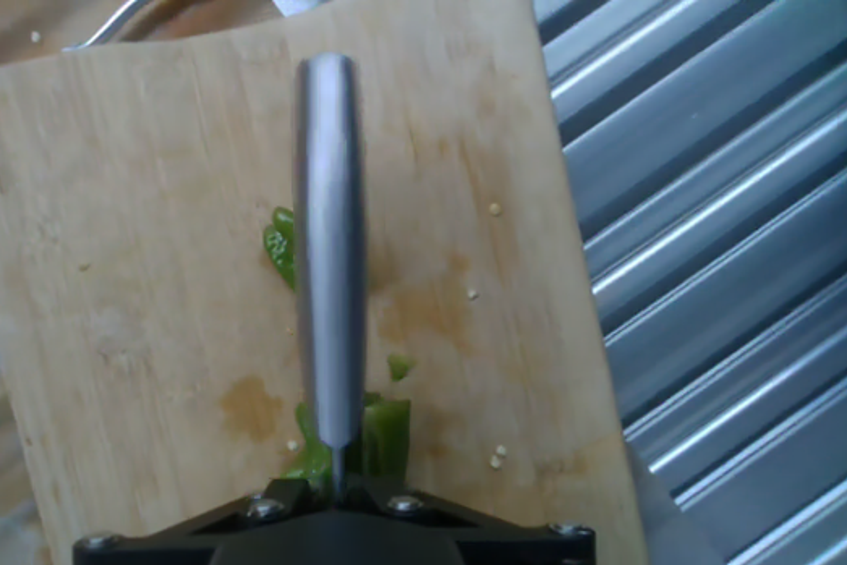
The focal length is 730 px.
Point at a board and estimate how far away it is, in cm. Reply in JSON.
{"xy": [104, 308], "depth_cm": 28.9}
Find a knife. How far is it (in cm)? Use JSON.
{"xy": [331, 243], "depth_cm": 14.5}
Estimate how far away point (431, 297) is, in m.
0.29
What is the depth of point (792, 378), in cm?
32.0
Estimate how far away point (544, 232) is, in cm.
29.3
